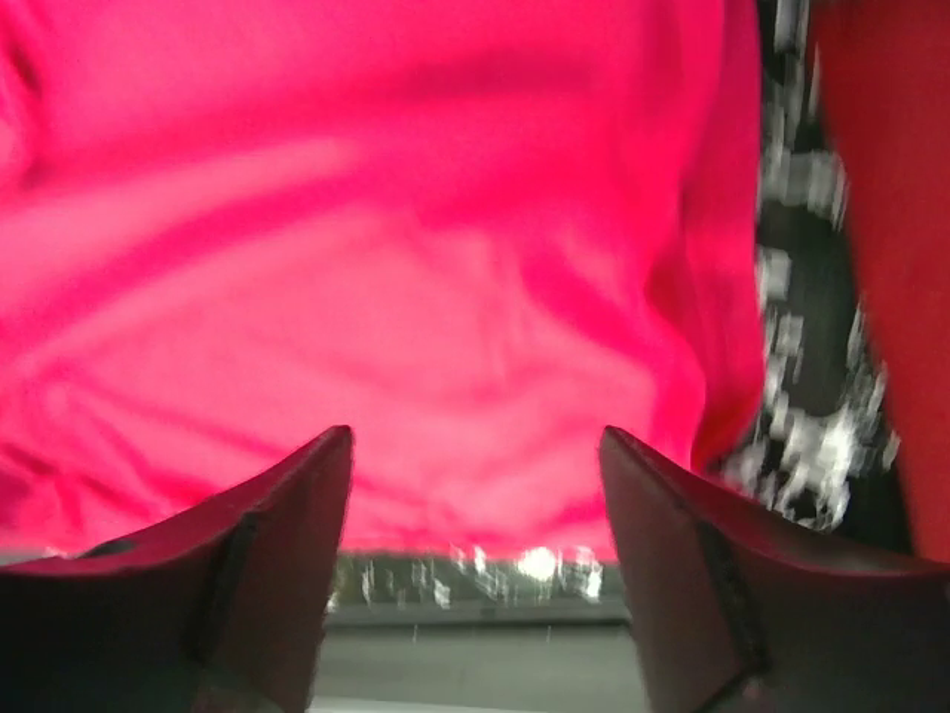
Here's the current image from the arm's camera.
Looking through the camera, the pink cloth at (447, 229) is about 220 millimeters away.
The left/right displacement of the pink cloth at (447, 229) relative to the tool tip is 10 millimeters to the left.
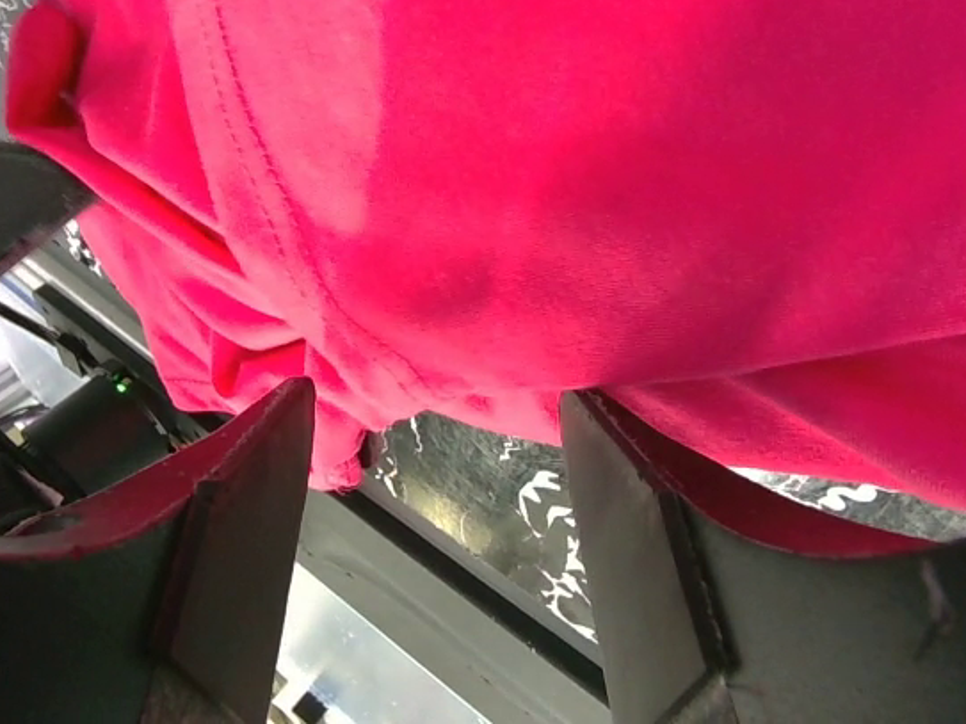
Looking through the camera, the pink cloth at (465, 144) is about 117 millimeters away.
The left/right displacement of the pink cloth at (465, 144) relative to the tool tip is 6 millimeters to the right.
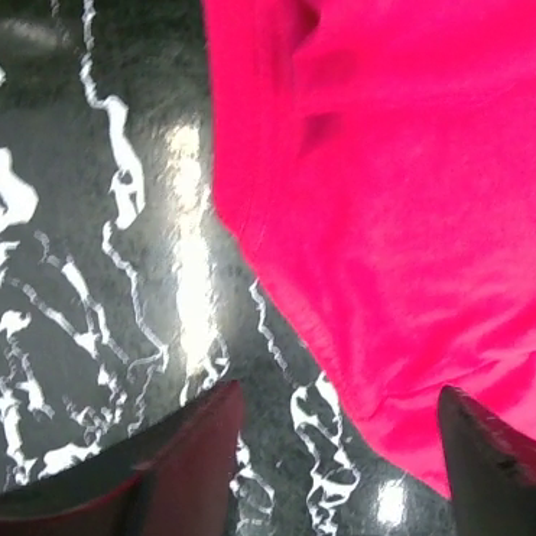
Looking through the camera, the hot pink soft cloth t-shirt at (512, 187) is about 241 millimeters away.
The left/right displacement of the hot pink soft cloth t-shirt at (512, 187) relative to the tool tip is 72 millimeters to the right.
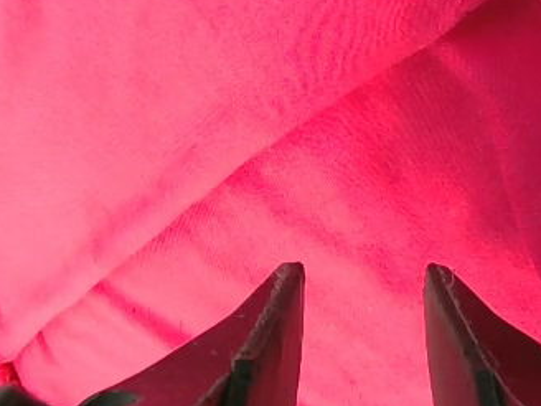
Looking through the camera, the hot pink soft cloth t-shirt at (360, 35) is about 141 millimeters away.
